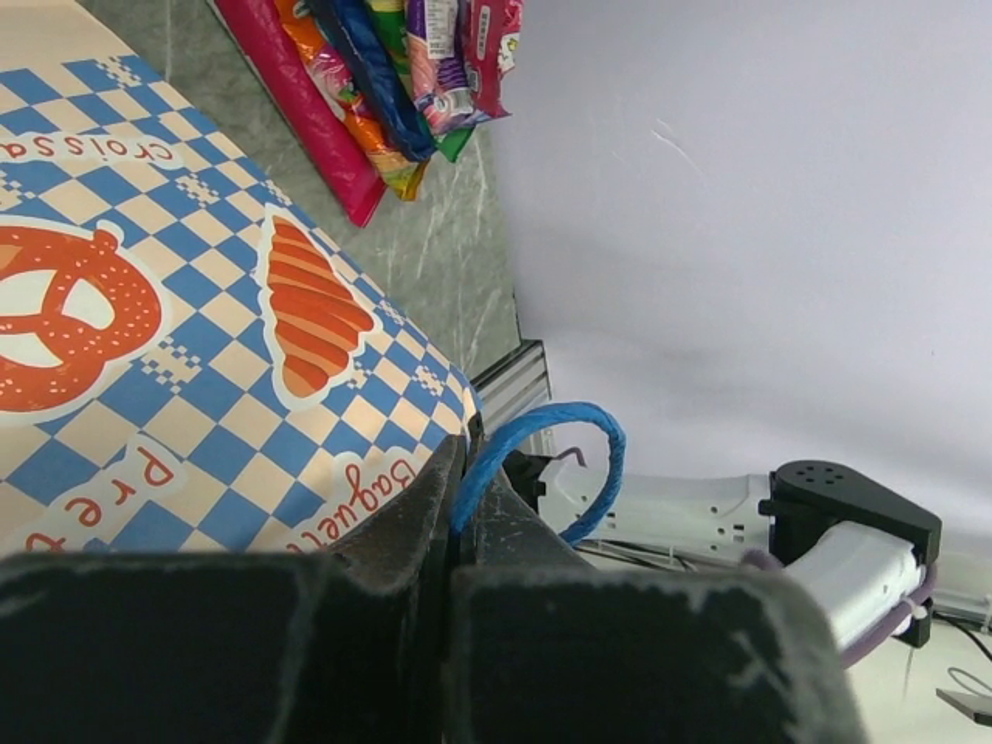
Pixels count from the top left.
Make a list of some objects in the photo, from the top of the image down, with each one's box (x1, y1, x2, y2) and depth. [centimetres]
red snack package: [212, 0, 386, 228]; 41.0 cm
purple snack package: [406, 0, 474, 135]; 40.7 cm
red snack package: [460, 0, 522, 118]; 40.8 cm
green snack package: [366, 0, 473, 163]; 41.2 cm
dark blue snack package: [307, 0, 437, 163]; 41.3 cm
orange snack package: [274, 0, 426, 202]; 44.0 cm

